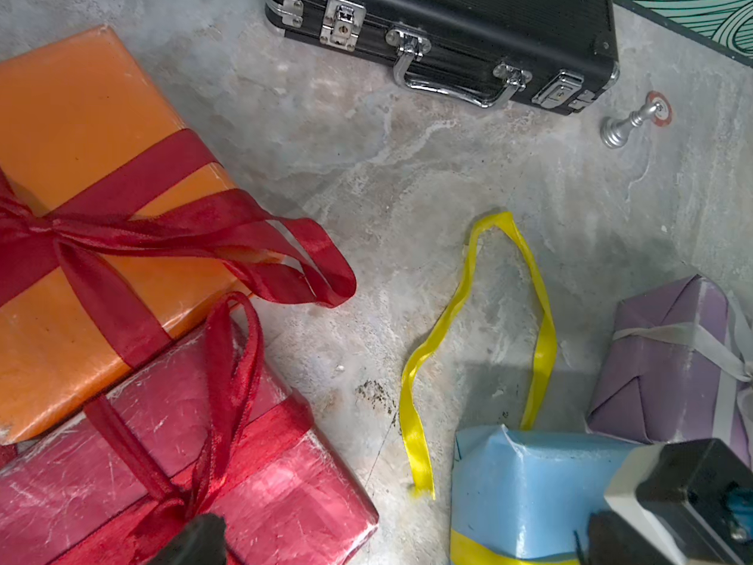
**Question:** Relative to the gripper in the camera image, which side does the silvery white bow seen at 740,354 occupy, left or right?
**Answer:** right

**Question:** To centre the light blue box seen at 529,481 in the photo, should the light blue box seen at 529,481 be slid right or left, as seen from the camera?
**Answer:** left

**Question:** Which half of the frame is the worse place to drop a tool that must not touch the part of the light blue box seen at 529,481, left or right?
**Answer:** right

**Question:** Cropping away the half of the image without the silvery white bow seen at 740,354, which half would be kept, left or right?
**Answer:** right

